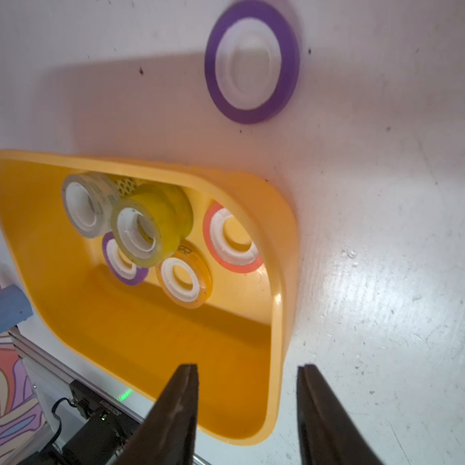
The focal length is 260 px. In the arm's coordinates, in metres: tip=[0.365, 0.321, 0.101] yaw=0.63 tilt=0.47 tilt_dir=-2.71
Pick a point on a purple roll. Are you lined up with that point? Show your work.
Purple roll: at (252, 61)
Going straight down, the gripper lands at: (282, 332)
Gap right in the picture ≈ -0.047 m
Gap up in the picture ≈ 0.112 m
Picture right, in the arm's axes = (cos(yaw), sin(yaw)) = (cos(0.63), sin(0.63)) = (0.808, 0.589)
Picture up, in the arm's axes = (-sin(yaw), cos(yaw)) = (-0.589, 0.808)
Move = gap right · picture right + gap up · picture up = -0.047 · (0.808, 0.589) + 0.112 · (-0.589, 0.808) = (-0.104, 0.063) m
New position = tip + move = (0.365, 0.321) + (-0.104, 0.063) = (0.261, 0.384) m
Length of the move = √((-0.104)² + 0.063²) = 0.122 m
Lined up (within 0.02 m)? 0.122 ≥ 0.02, so no
